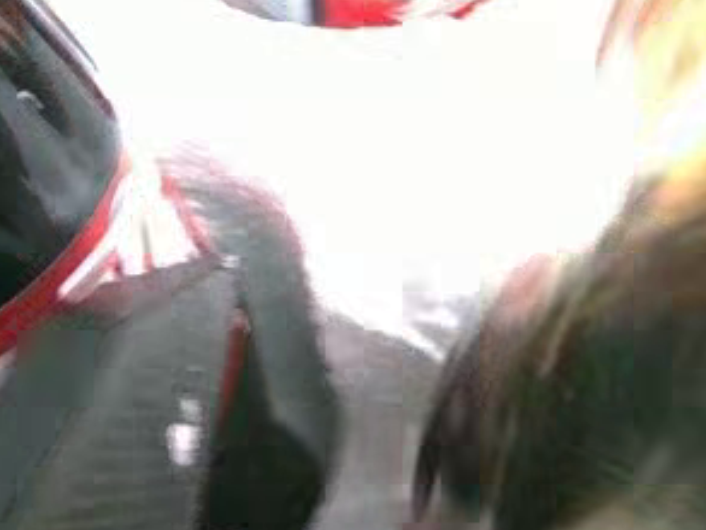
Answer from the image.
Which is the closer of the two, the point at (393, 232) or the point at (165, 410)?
point at (165, 410)

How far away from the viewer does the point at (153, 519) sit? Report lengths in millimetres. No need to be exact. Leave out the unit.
80

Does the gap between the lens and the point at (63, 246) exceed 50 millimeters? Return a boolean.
true

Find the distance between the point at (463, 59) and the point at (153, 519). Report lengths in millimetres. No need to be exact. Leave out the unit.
91

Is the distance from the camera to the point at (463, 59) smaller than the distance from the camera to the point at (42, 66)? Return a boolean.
false

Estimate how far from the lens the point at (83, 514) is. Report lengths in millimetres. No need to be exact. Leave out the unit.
70

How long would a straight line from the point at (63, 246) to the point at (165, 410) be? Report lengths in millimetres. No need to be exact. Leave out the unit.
23

